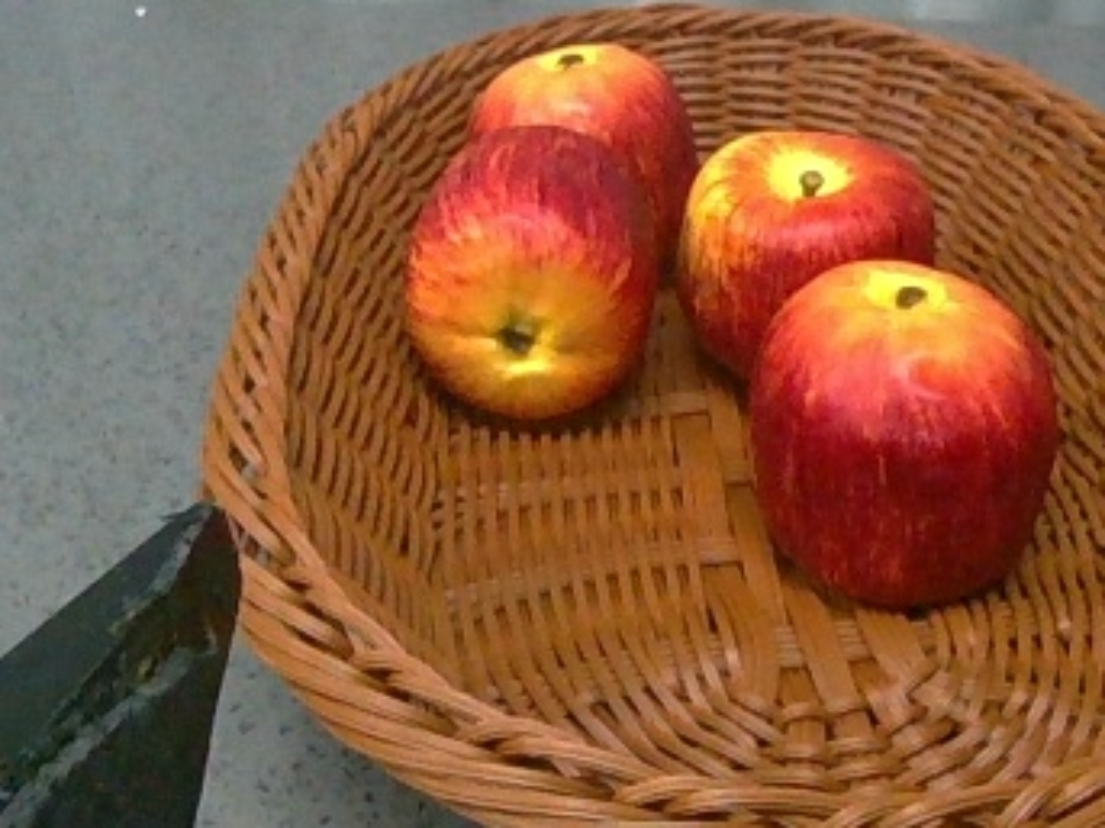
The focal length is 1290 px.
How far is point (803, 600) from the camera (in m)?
0.284
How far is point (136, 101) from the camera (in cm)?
55.5
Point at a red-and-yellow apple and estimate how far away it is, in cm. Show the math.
Location: (903, 394)
Edges: (903, 262), (903, 607)
Size in the image = 607 - 262 = 345 px
Physical size ≈ 7.5 cm
Distance from the camera = focal length * physical size / size in the image = 1290 * 7.5 / 345 = 28.0 cm
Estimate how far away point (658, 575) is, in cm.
29.6
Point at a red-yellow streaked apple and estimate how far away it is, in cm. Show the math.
Location: (529, 269)
Edges: (531, 127), (531, 417)
Size in the image = 417 - 127 = 290 px
Physical size ≈ 7.5 cm
Distance from the camera = focal length * physical size / size in the image = 1290 * 7.5 / 290 = 33.4 cm
